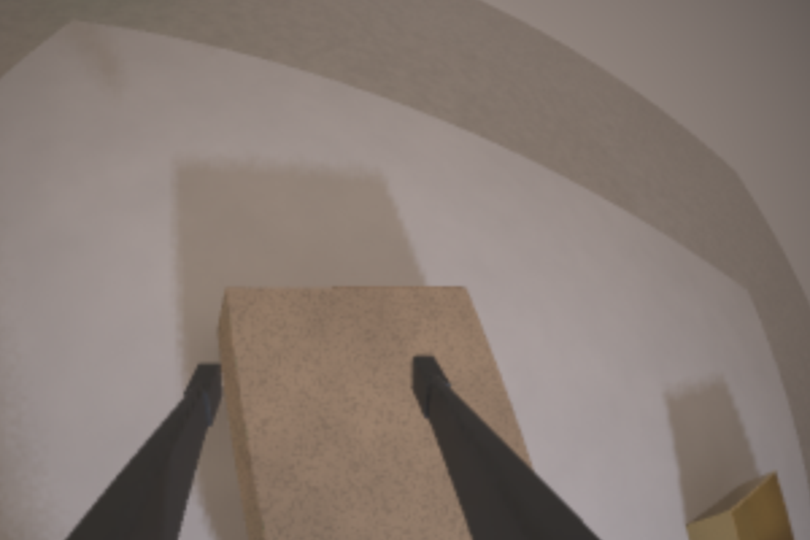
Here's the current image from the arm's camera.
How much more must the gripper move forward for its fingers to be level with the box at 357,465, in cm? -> 3.2 centimeters ahead.
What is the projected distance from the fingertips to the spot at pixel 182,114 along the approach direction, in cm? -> I'd say 28.4 centimeters.
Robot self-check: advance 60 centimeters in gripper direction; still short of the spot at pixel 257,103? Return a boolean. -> False
